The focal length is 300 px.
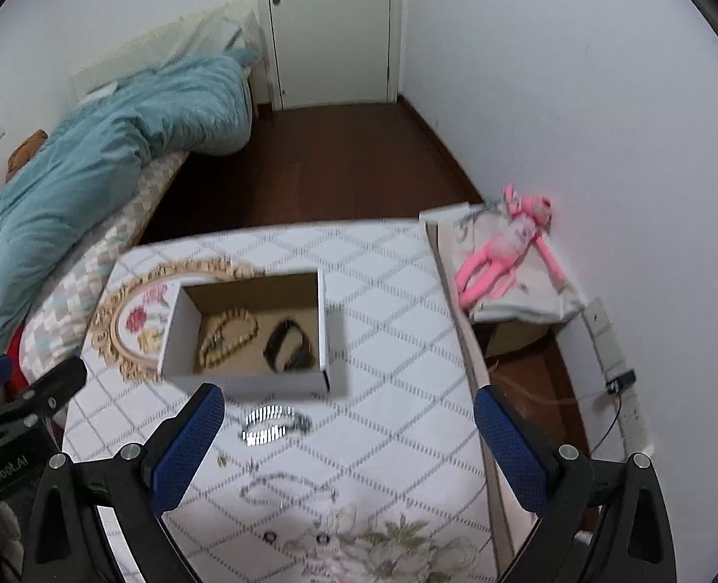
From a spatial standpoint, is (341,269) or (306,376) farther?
(341,269)

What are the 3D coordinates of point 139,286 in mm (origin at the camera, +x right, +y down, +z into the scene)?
(-359, -11, 405)

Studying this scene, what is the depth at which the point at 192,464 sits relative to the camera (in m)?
0.072

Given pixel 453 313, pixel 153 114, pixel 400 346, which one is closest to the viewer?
pixel 400 346

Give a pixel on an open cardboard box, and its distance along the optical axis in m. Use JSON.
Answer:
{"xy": [253, 384], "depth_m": 0.284}

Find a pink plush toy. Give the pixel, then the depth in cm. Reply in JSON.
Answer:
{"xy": [503, 251], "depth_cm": 73.8}

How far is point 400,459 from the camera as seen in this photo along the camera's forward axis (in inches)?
10.89

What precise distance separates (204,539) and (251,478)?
9.8 centimetres

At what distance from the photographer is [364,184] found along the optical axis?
1281 millimetres

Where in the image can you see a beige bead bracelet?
(228,335)

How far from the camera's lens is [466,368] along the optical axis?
344 mm

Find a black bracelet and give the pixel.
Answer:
(289, 345)

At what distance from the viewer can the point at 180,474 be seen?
6.5cm

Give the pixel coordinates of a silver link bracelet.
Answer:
[272,424]

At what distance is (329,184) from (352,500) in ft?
4.063

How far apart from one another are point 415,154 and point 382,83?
85.4 centimetres

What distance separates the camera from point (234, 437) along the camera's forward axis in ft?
0.933

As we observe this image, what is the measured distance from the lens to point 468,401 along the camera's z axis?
12.32 inches

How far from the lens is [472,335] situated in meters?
0.403

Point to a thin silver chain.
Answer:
(287, 487)

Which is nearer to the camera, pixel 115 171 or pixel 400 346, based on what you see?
pixel 400 346

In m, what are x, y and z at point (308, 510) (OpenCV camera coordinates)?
(-0.048, 0.218, 0.242)

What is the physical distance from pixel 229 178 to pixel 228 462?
1398mm
